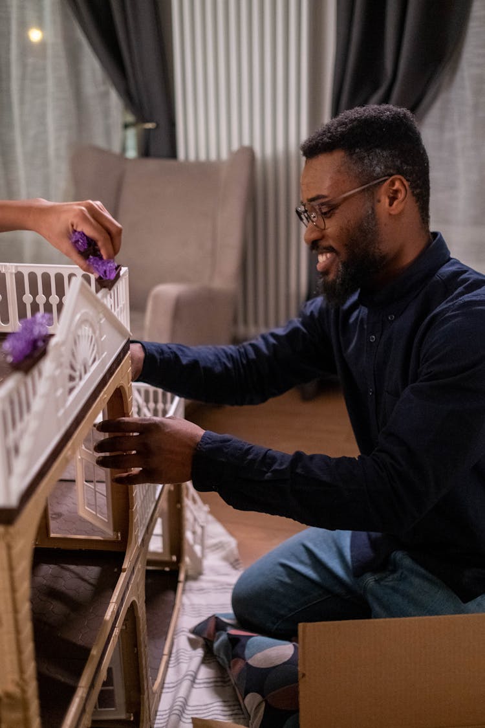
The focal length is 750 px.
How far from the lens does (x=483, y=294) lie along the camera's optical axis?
1286mm

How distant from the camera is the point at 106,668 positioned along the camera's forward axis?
1059 mm

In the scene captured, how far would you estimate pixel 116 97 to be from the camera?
10.9ft

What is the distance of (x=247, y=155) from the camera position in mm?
2996

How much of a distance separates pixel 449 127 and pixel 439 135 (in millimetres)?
47

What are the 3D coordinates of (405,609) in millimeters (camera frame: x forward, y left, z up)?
(1378, -299, -450)

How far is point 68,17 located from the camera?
3.23 m

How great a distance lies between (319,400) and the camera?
127 inches

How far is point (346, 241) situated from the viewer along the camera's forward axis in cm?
141

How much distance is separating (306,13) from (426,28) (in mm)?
496

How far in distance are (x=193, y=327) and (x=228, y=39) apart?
1256 mm

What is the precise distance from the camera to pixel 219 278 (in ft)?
9.70

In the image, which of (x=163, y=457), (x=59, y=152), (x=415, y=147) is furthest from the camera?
(x=59, y=152)

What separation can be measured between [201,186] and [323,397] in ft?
3.35

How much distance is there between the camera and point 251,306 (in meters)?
3.37

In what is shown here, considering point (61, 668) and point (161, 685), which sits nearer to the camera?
point (61, 668)

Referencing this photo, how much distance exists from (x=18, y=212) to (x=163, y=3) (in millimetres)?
2306

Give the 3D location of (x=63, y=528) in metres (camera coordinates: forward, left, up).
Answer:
(1.36, 0.32, -0.30)

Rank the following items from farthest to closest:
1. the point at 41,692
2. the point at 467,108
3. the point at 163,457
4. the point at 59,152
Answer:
the point at 59,152
the point at 467,108
the point at 163,457
the point at 41,692

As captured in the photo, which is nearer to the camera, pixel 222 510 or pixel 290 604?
pixel 290 604

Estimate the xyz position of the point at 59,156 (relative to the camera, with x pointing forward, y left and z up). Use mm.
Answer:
(3365, 819, 925)

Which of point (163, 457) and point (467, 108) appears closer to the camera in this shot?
point (163, 457)

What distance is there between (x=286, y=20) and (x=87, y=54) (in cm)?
90
